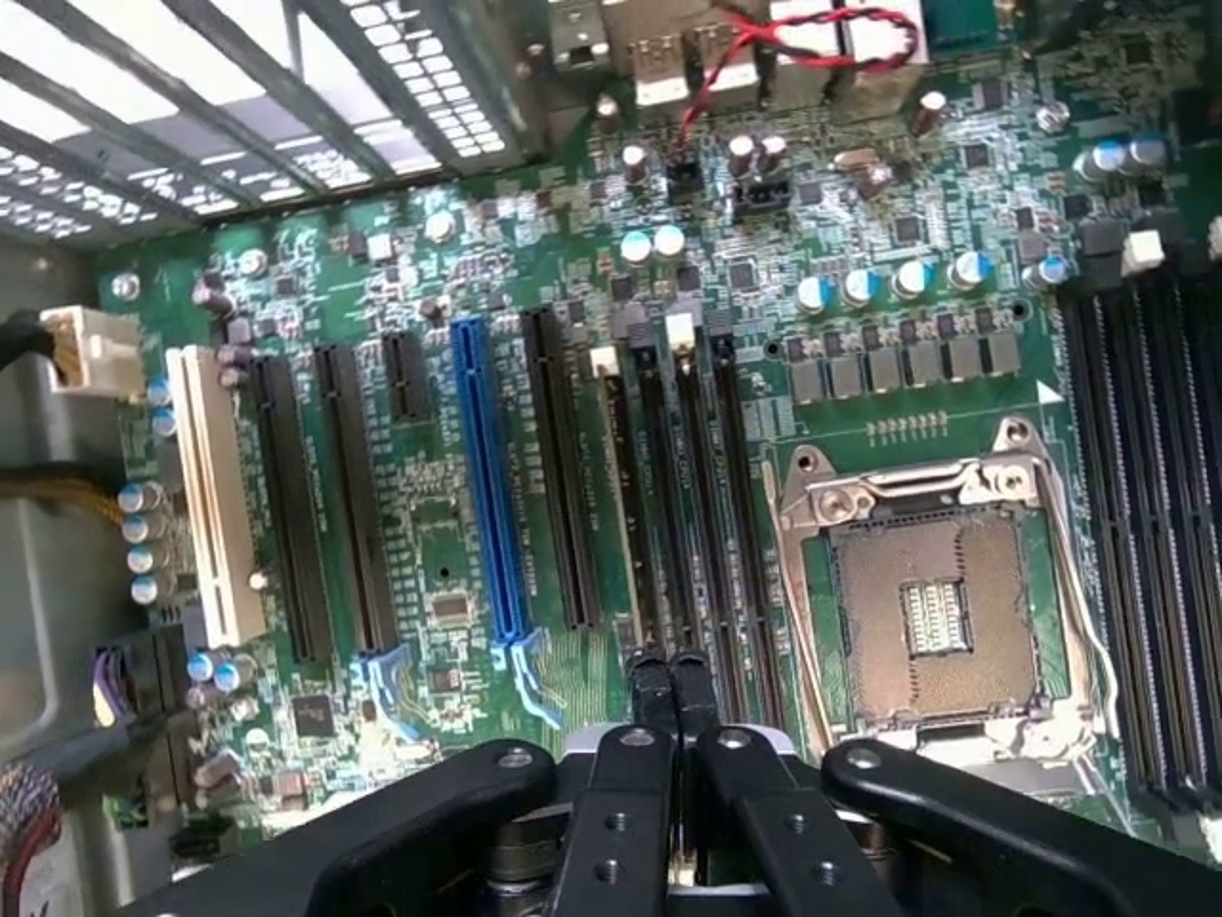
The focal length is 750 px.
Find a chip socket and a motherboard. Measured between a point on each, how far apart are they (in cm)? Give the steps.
Chip socket: at (930, 591), depth ≈ 20.4 cm
Motherboard: at (749, 390), depth ≈ 20.9 cm
Offset across the image ≈ 7.3 cm
Depth offset = 20.9 - 20.4 = 0.5 cm
Straight-line distance = √(offset across the image² + depth offset²) = √(7.3² + 0.5²) = 7.3 cm
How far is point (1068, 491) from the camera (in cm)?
20.0
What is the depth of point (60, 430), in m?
0.217
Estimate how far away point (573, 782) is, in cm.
10.6
